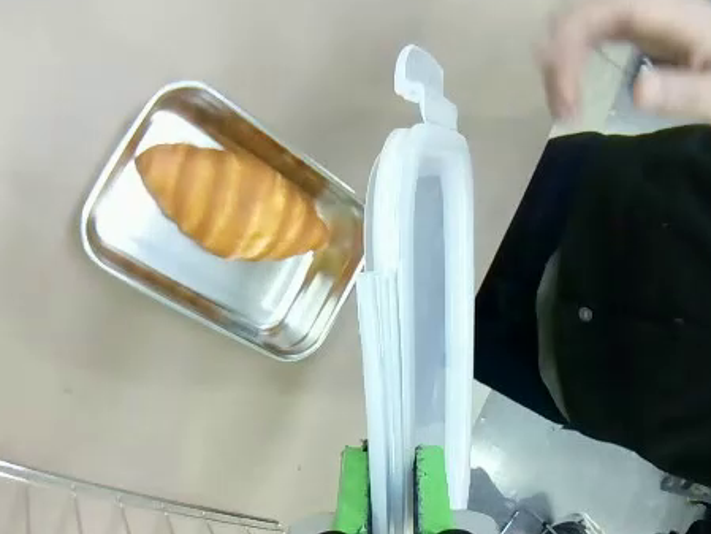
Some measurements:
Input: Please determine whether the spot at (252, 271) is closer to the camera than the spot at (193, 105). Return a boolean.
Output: false
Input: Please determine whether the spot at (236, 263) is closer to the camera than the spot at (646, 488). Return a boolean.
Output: true
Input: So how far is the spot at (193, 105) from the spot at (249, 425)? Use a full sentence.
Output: Taking depth into account, the spot at (193, 105) and the spot at (249, 425) are 248 mm apart.
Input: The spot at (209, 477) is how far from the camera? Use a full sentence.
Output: The range from the camera to the spot at (209, 477) is 427 mm.
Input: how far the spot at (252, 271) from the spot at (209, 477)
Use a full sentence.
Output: Measured in 3D, the distance from the spot at (252, 271) to the spot at (209, 477) is 169 mm.
